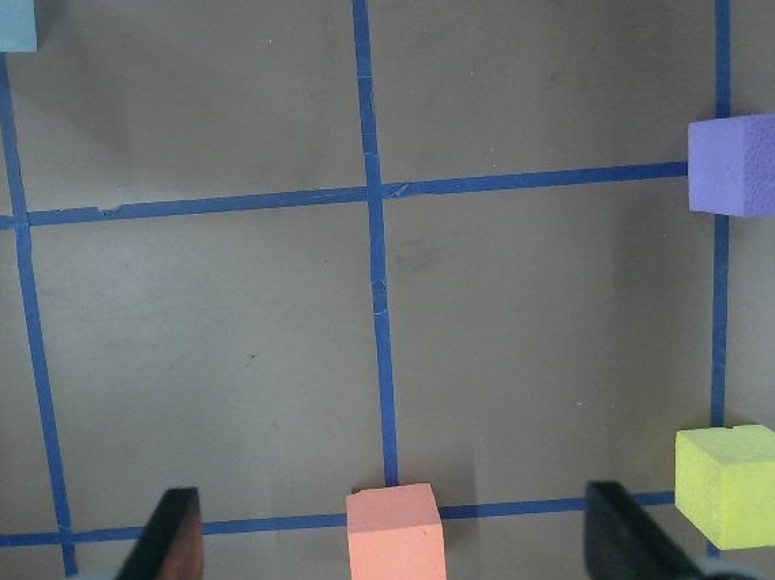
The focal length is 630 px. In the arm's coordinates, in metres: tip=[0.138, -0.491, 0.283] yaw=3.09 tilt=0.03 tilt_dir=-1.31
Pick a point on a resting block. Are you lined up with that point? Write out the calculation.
Resting block: pixel (725, 467)
Spot straight below the gripper: (363, 319)
Offset right in the image ≈ 0.228 m
Offset up in the image ≈ -0.092 m
Image right, in the arm's axes = (cos(yaw), sin(yaw)) = (cos(3.09), sin(3.09)) = (-0.999, 0.052)
Image up, in the arm's axes = (-sin(yaw), cos(yaw)) = (-0.052, -0.999)
Move = offset right * image right + offset up * image up = 0.228 * (-0.999, 0.052) + (-0.092) * (-0.052, -0.999) = (-0.223, 0.104) m
Target = tip + move = (0.138, -0.491) + (-0.223, 0.104) = (-0.085, -0.387) m
Length of the move = sqrt((-0.223)^2 + 0.104^2) = 0.246 m
Lined up (within 0.02 m)? 0.246 >= 0.02, so no
